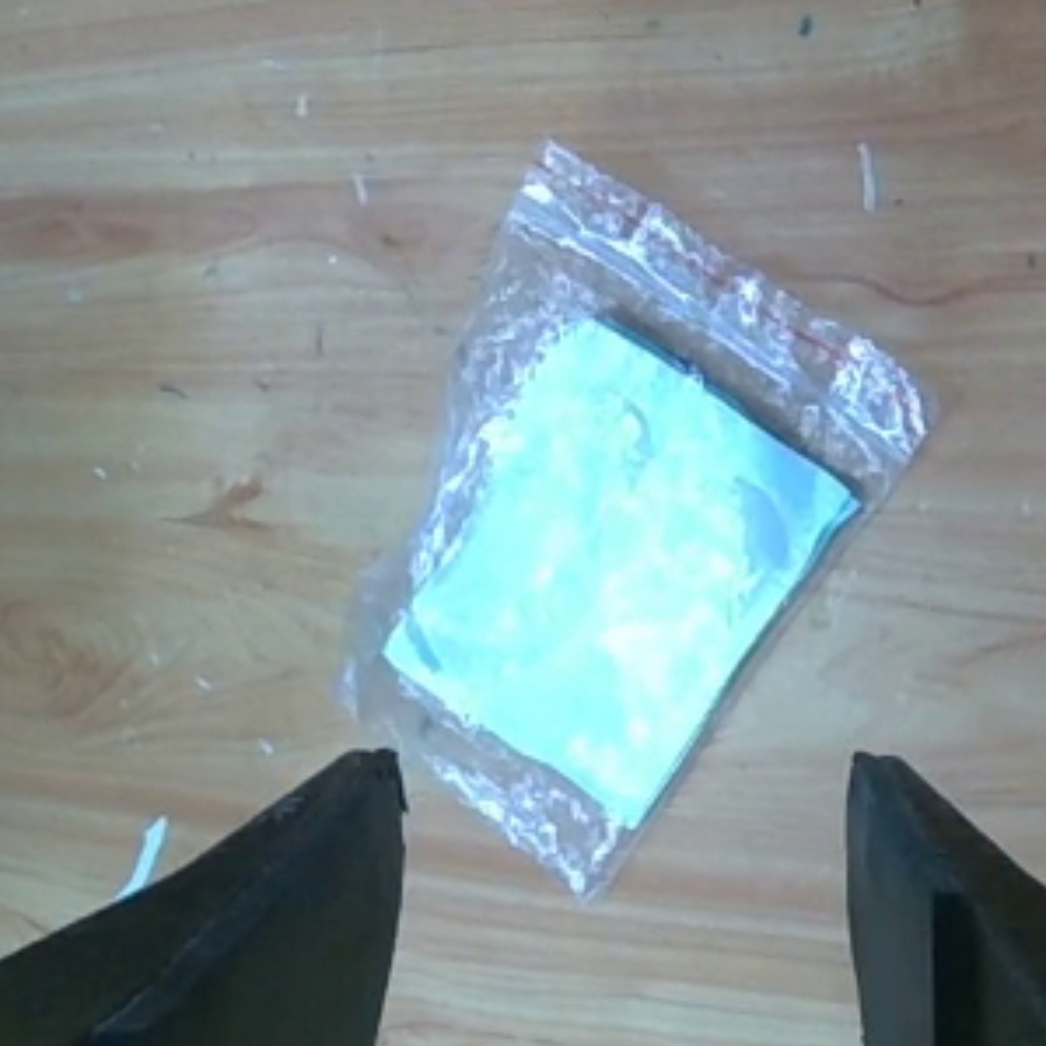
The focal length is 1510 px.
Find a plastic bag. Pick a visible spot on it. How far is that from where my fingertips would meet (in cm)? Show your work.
Where the fingertips would meet: pixel (618, 789), depth: about 14.9 cm
Plastic bag: pixel (687, 425), depth: about 29.0 cm
Forward = object depth - fingertip depth = 29.0 - 14.9 = 14.1 cm
Right of the fingertips: about 0.8 cm
Down from the fingertips: about -5.1 cm
Total distance = sqrt(forward^2 + right^2 + down^2) = sqrt(14.1^2 + 0.8^2 + (-5.1)^2) = 15.0 cm
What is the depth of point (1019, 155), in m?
0.26
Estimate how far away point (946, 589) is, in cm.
28.5
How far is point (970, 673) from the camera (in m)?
0.29
